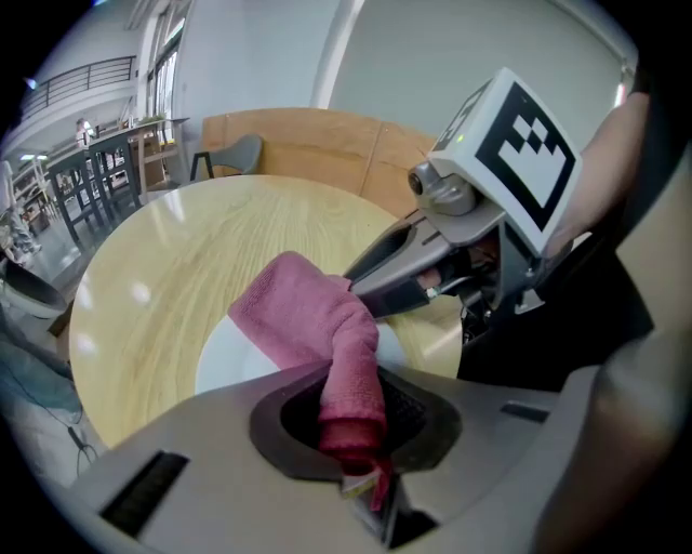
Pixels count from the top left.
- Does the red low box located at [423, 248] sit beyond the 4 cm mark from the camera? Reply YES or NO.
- No red low box visible.
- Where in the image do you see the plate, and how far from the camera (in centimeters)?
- [234, 364], 8.9 cm
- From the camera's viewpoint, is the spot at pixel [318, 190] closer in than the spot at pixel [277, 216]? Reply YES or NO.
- NO.
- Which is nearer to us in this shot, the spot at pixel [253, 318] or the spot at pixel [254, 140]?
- The spot at pixel [253, 318].
